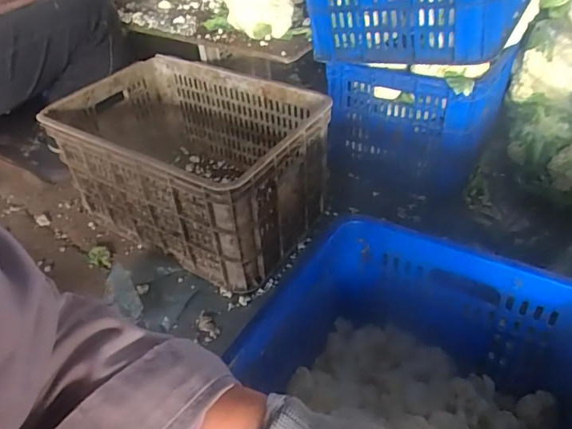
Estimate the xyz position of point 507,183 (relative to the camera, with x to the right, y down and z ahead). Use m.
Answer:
(0.501, -0.070, 1.063)

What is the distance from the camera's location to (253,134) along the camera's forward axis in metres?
1.101

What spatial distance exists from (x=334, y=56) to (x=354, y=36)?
0.197ft

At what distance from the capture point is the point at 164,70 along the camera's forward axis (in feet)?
3.771

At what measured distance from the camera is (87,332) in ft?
1.037

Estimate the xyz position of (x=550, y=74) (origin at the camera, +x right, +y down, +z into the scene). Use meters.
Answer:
(0.563, -0.300, 1.004)

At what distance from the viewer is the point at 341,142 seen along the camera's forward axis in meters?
1.119

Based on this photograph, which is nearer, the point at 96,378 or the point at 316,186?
the point at 96,378

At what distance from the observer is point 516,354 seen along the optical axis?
2.056 feet

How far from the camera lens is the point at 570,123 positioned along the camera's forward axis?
1.006 meters

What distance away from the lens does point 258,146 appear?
1.117m

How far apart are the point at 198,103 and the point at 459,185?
2.109ft

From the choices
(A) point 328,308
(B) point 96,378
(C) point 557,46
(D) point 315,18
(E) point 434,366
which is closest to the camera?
(B) point 96,378

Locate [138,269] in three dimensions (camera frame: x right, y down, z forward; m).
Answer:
(-0.312, 0.116, 0.995)

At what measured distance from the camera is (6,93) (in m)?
0.991

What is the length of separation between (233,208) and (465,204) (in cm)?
52.9

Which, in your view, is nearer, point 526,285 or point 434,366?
point 526,285

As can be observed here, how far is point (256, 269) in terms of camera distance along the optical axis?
2.985ft

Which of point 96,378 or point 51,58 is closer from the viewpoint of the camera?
point 96,378

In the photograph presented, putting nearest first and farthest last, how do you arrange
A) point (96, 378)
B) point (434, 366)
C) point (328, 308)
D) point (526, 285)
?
point (96, 378)
point (526, 285)
point (434, 366)
point (328, 308)

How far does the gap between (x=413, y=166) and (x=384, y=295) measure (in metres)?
0.451

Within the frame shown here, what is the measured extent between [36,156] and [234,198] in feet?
3.080

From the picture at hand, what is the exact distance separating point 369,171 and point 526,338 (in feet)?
1.938
